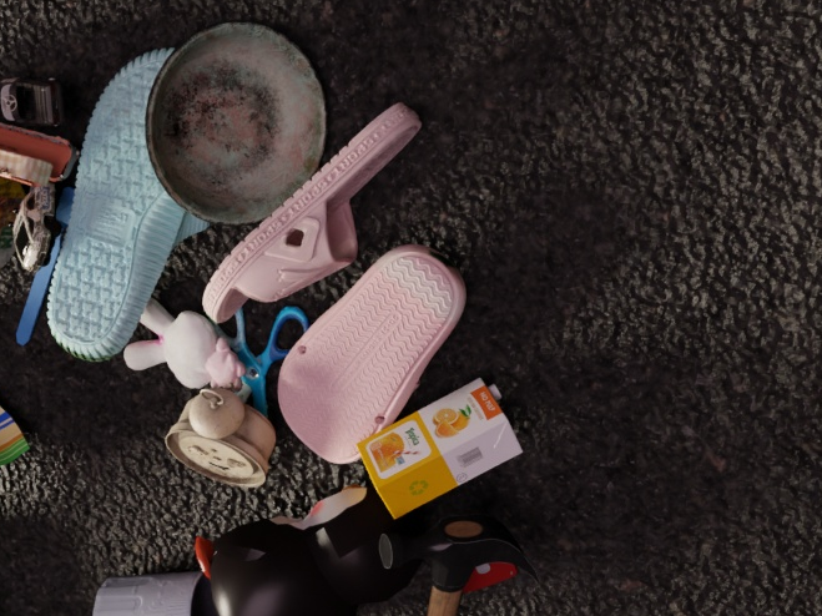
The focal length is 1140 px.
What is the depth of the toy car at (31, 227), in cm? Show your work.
Edges: (38, 184), (29, 272)
True size ≈ 7.7 cm
Size in the image = √((38 − 29)² + (272 − 184)²) = 88 px
Depth = focal length × true size ÷ size in the image = 1140 × 7.7 ÷ 88 = 99.8 cm
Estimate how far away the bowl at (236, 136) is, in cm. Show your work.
Edges: (236, 22), (236, 225)
True size ≈ 16.1 cm
Size in the image = 225 − 22 = 203 px
Depth = focal length × true size ÷ size in the image = 1140 × 16.1 ÷ 203 = 90.4 cm
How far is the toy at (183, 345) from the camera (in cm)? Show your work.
Edges: (124, 348), (241, 386)
True size ≈ 10.9 cm
Size in the image = √((241 − 124)² + (386 − 348)²) = 123 px
Depth = focal length × true size ÷ size in the image = 1140 × 10.9 ÷ 123 = 101.0 cm
